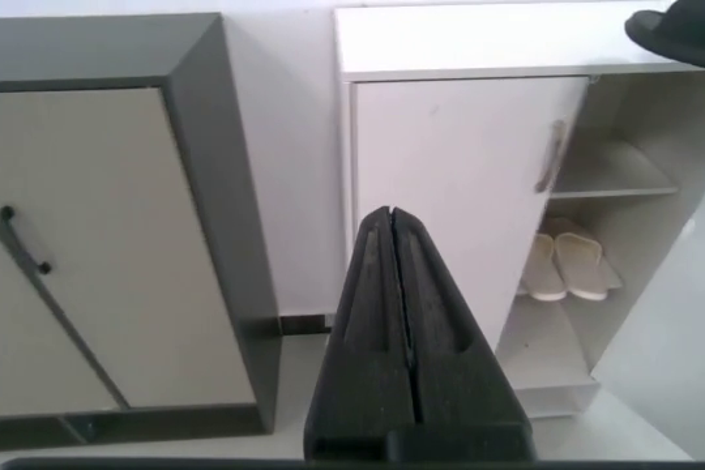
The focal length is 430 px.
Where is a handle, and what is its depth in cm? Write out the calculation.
Pixel: (556, 152)
Edge pixels: (543, 190), (563, 121)
Size in pixels = √((563 - 543)² + (190 - 121)²) = 72 px
True size ≈ 7.9 cm
Distance from the camera = focal length · true size / size in pixels = 430 · 7.9 / 72 = 47.2 cm
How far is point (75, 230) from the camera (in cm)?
48.4
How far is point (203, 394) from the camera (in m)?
0.728
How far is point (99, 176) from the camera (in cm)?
43.9
